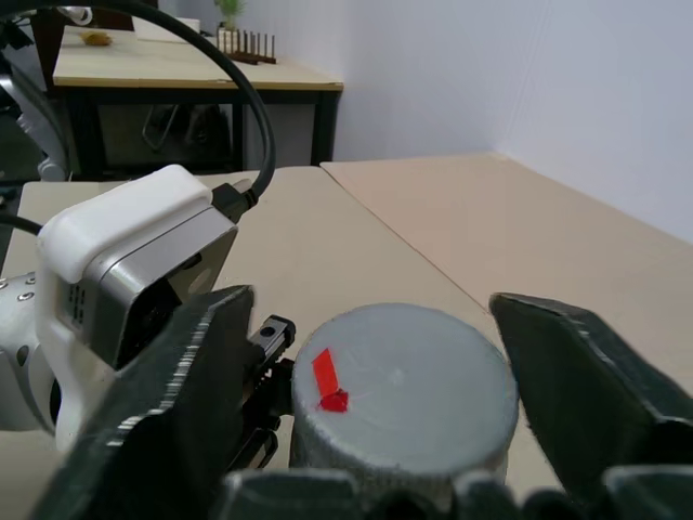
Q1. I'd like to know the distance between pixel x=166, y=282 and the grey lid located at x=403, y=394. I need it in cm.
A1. Approximately 6.8 cm

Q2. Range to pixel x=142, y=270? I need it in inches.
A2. Approximately 4.2 in

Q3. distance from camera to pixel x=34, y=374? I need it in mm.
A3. Approximately 153 mm

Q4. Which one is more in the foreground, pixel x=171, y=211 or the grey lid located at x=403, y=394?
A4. The grey lid located at x=403, y=394

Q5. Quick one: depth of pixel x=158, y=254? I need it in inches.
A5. Approximately 4.3 in

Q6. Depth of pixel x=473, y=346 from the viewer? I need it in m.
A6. Approximately 0.092 m

